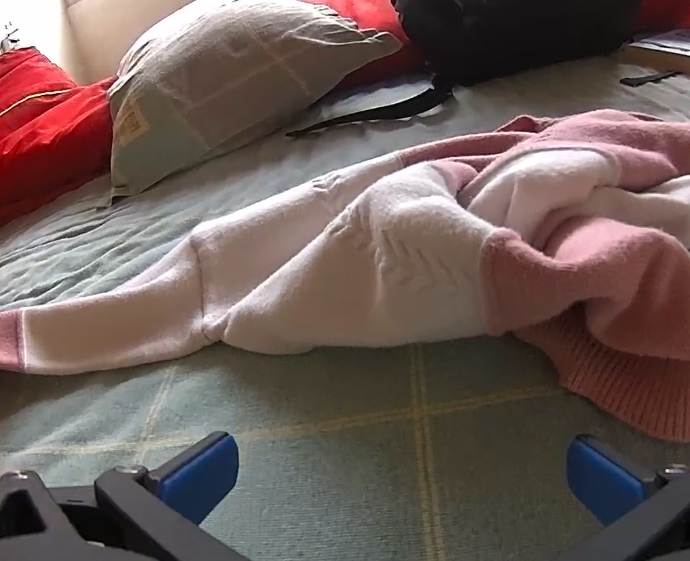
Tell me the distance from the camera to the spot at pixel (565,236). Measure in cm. 21.2 cm
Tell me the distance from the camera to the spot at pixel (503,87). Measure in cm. 60.8 cm
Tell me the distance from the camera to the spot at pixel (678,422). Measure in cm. 16.9 cm
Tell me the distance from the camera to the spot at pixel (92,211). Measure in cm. 66.6 cm
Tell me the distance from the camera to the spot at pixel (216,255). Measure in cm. 35.2 cm
